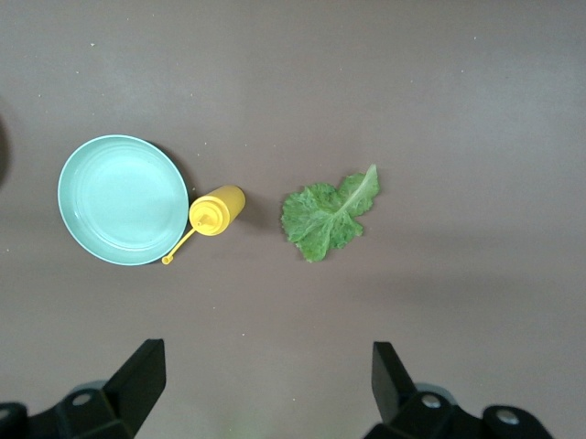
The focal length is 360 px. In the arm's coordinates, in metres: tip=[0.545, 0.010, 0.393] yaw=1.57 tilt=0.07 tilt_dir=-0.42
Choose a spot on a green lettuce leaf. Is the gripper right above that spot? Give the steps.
Green lettuce leaf: at (318, 221)
Spot straight below the gripper: (293, 214)
Gap right in the picture ≈ 0.038 m
Gap up in the picture ≈ -0.010 m
Picture right, in the arm's axes = (cos(yaw), sin(yaw)) = (cos(1.57), sin(1.57)) = (0.001, 1.000)
Picture up, in the arm's axes = (-sin(yaw), cos(yaw)) = (-1.000, 0.001)
Move = gap right · picture right + gap up · picture up = 0.038 · (0.001, 1.000) + (-0.010) · (-1.000, 0.001) = (0.010, 0.038) m
Target = tip + move = (0.545, 0.010) + (0.010, 0.038) = (0.555, 0.048) m
Distance to move = √(0.010² + 0.038²) = 0.039 m
Lined up (within 0.02 m)? 0.039 ≥ 0.02, so no
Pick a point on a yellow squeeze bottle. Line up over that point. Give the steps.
Yellow squeeze bottle: at (212, 212)
Spot straight below the gripper: (293, 214)
Gap right in the picture ≈ -0.087 m
Gap up in the picture ≈ 0.026 m
Picture right, in the arm's axes = (cos(yaw), sin(yaw)) = (cos(1.57), sin(1.57)) = (0.001, 1.000)
Picture up, in the arm's axes = (-sin(yaw), cos(yaw)) = (-1.000, 0.001)
Move = gap right · picture right + gap up · picture up = -0.087 · (0.001, 1.000) + 0.026 · (-1.000, 0.001) = (-0.026, -0.087) m
Target = tip + move = (0.545, 0.010) + (-0.026, -0.087) = (0.519, -0.077) m
Distance to move = √((-0.026)² + (-0.087)²) = 0.091 m
Already lined up (within 0.02 m)? 0.091 ≥ 0.02, so no
